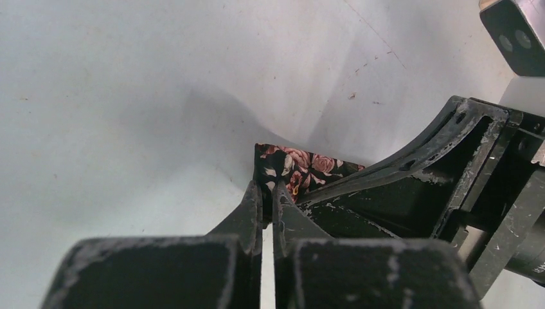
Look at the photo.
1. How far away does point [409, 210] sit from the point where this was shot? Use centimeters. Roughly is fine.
15 cm
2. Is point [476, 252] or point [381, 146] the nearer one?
Point [476, 252]
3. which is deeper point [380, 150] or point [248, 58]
Point [380, 150]
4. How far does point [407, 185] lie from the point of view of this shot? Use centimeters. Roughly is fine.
14 cm
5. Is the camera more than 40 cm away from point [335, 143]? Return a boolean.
False
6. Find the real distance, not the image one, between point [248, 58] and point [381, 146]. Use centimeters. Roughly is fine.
15 cm
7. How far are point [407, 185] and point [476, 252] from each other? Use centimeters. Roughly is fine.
4 cm
